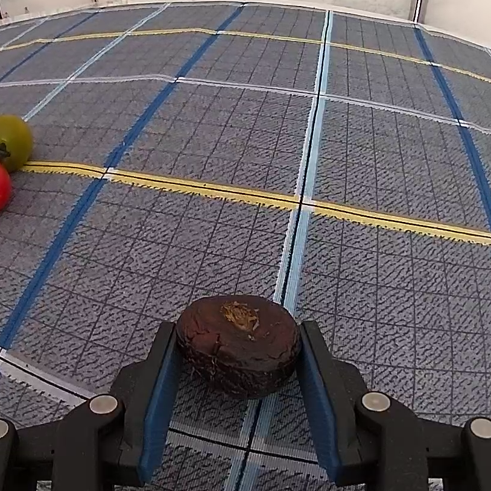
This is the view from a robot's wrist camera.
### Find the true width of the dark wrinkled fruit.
3.4 cm.

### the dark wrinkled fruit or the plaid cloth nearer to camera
The dark wrinkled fruit.

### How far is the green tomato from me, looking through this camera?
17.3 cm.

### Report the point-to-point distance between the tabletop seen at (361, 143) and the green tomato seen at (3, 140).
20.3 cm.

